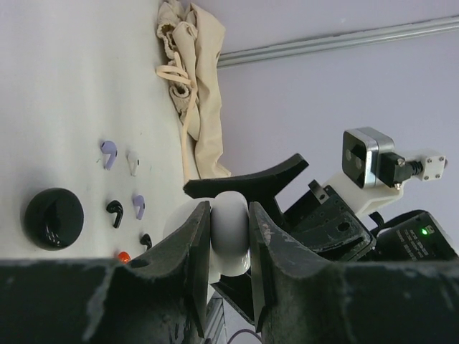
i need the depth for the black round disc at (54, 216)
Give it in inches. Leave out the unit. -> 8.2
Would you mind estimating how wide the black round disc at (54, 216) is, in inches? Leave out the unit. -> 1.7
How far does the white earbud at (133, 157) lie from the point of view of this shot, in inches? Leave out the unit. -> 15.0
